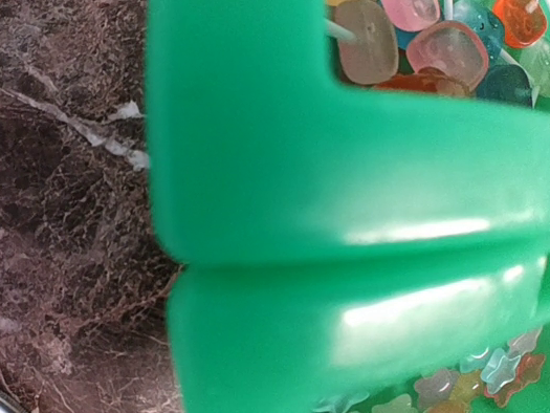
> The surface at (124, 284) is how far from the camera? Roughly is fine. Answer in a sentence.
Measured from the camera, the surface at (124, 284) is 12 cm away.
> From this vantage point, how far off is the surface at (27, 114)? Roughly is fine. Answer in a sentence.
The z-distance from the camera to the surface at (27, 114) is 11 cm.
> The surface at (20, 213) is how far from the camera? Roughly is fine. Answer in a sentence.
Measured from the camera, the surface at (20, 213) is 11 cm away.
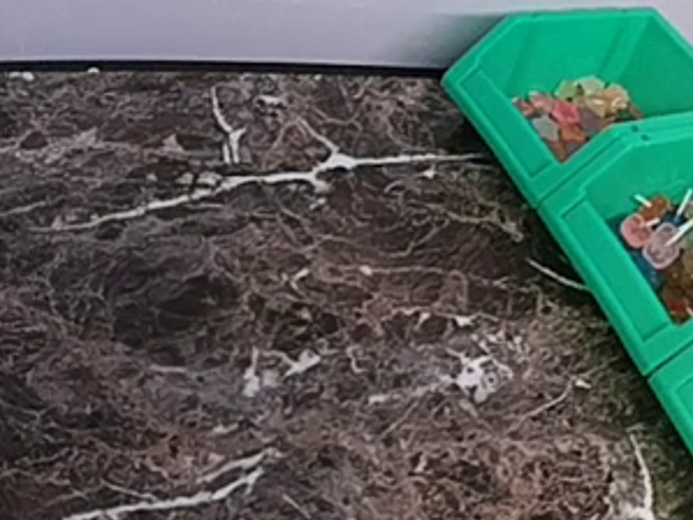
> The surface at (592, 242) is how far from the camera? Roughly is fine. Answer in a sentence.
Measured from the camera, the surface at (592, 242) is 44 cm away.
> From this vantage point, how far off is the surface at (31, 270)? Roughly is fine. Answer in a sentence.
The z-distance from the camera to the surface at (31, 270) is 40 cm.
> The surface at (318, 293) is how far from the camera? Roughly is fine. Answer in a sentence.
Measured from the camera, the surface at (318, 293) is 43 cm away.
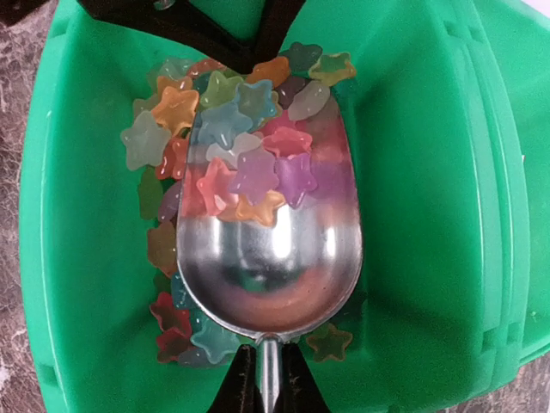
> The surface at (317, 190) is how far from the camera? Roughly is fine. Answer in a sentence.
Measured from the camera, the surface at (317, 190) is 10 cm away.
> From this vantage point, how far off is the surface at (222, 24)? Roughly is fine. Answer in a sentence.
The z-distance from the camera to the surface at (222, 24) is 9 cm.
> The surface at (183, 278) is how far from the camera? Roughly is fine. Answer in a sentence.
Measured from the camera, the surface at (183, 278) is 9 cm away.
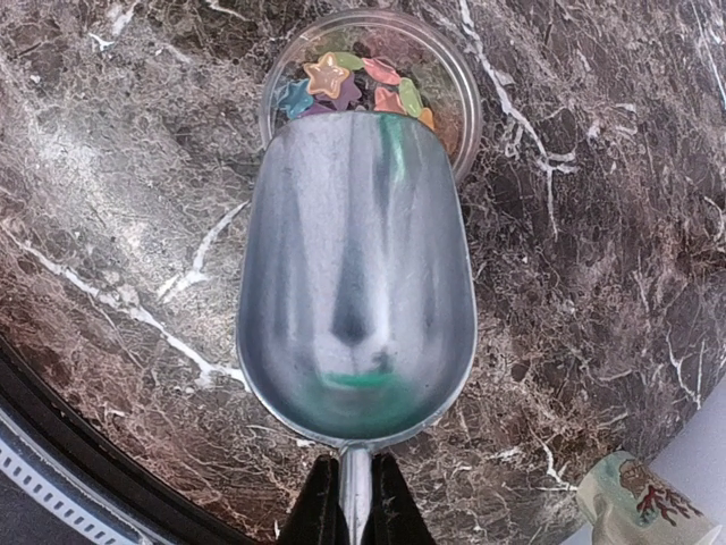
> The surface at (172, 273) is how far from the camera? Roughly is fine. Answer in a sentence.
Measured from the camera, the surface at (172, 273) is 19 cm away.
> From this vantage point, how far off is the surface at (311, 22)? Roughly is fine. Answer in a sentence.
The z-distance from the camera to the surface at (311, 22) is 17 cm.
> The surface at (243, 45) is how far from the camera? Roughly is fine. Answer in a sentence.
Measured from the camera, the surface at (243, 45) is 17 cm away.
